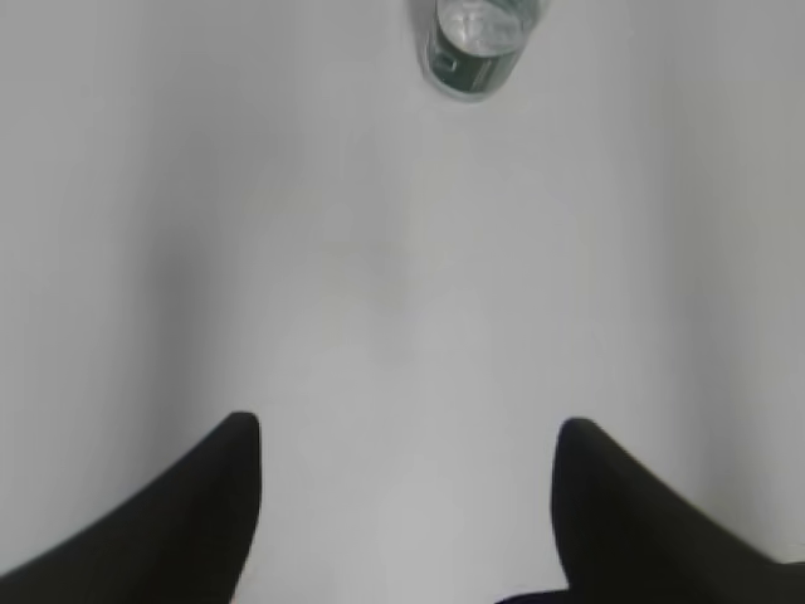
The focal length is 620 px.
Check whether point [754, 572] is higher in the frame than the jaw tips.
No.

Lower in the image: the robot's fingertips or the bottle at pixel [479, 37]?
The robot's fingertips are lower in the image.

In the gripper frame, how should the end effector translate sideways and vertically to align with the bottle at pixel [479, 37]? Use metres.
Aligning the claw with the bottle at pixel [479, 37] in the tool frame takes 0.040m to the right and 0.075m up.

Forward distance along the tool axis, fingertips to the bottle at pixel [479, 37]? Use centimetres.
About 28.1cm, forward only.

